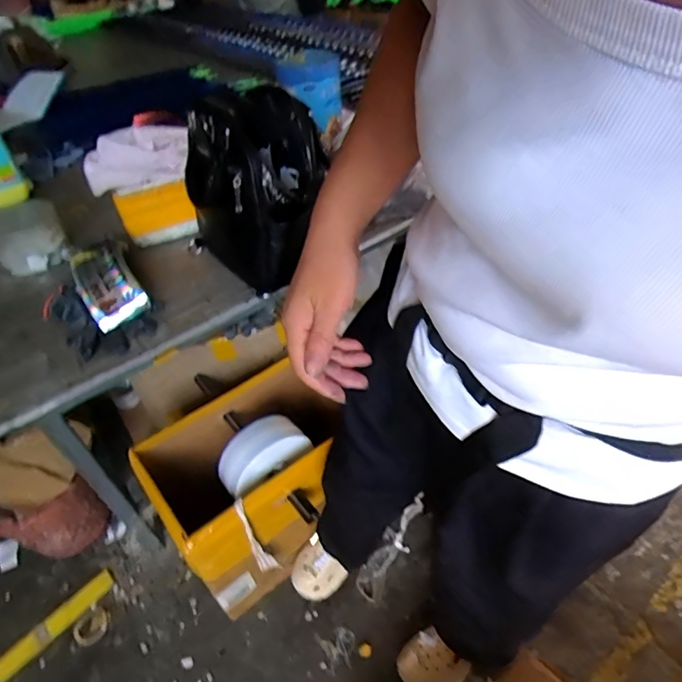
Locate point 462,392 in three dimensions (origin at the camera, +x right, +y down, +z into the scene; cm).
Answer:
(10.0, 4.2, 39.0)

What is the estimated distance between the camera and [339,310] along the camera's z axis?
0.360m

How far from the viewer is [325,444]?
36.41 inches

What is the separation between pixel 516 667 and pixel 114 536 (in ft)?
3.177

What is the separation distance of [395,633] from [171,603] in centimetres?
51.1

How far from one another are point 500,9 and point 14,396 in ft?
2.070

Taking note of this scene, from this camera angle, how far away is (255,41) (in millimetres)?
1486

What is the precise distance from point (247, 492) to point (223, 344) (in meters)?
0.359

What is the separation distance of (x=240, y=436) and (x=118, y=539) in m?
0.560

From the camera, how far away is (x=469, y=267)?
31.3 cm

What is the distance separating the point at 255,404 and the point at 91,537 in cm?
56.4

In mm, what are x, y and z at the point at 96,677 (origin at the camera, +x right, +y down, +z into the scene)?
(-516, 709, 995)

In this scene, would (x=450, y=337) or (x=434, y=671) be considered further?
(x=434, y=671)

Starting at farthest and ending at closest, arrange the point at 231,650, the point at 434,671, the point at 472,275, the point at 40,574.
1. the point at 40,574
2. the point at 231,650
3. the point at 434,671
4. the point at 472,275

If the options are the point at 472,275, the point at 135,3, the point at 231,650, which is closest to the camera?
the point at 472,275

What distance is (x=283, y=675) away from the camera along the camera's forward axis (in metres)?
0.978

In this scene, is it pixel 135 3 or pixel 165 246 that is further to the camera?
pixel 135 3

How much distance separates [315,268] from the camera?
1.163 ft

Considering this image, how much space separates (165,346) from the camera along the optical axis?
62.2cm

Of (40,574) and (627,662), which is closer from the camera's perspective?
(627,662)

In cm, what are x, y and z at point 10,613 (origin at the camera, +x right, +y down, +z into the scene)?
(-76.3, 62.9, 109.1)

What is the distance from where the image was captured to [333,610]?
3.447 ft

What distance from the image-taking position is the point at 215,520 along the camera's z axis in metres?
0.833
